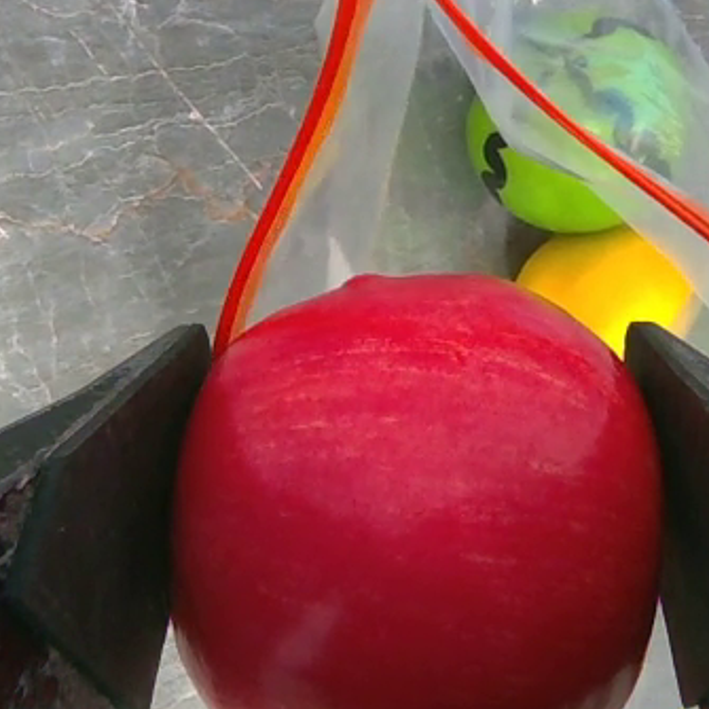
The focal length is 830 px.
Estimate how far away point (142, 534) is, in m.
0.114
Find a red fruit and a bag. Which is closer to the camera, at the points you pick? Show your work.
Red fruit: pixel (417, 496), depth ≈ 10.0 cm
Bag: pixel (521, 195), depth ≈ 30.9 cm
Compare the depths: 10.0 < 30.9
Closer: red fruit
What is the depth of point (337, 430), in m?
0.106
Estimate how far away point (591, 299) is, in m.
0.312
